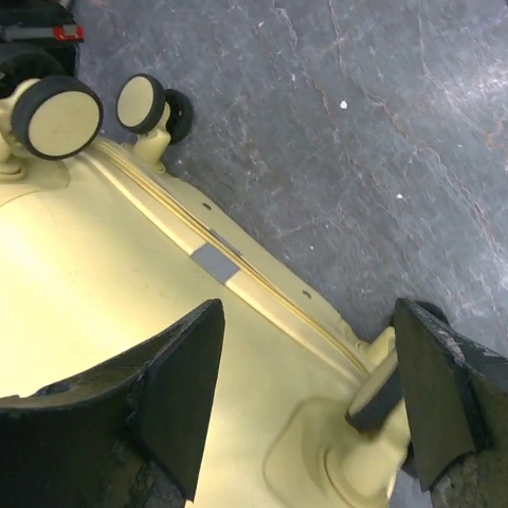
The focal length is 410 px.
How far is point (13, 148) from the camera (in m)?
0.253
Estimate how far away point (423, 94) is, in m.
0.359
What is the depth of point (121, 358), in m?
0.092
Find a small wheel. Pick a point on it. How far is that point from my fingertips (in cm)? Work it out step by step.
Where the fingertips would meet: pixel (306, 306), depth ≈ 14.9 cm
Small wheel: pixel (141, 101), depth ≈ 37.5 cm
Ahead = object depth - fingertip depth = 37.5 - 14.9 = 22.6 cm
Right of the fingertips ≈ -15.5 cm
Down from the fingertips ≈ -15.8 cm
Total distance = sqrt(ahead^2 + right^2 + down^2) = sqrt(22.6^2 + (-15.5)^2 + (-15.8)^2) = 31.6 cm
